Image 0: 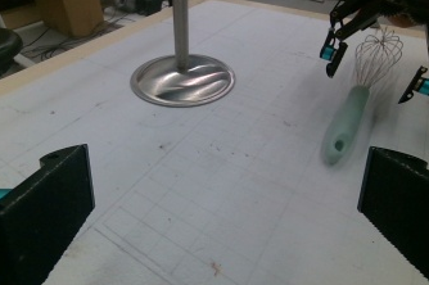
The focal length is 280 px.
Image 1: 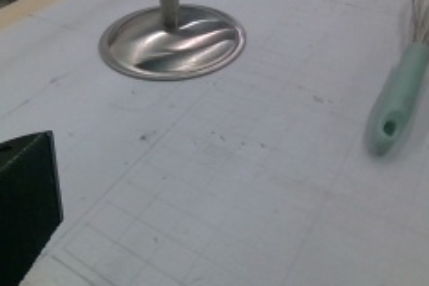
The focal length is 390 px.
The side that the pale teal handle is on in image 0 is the right.
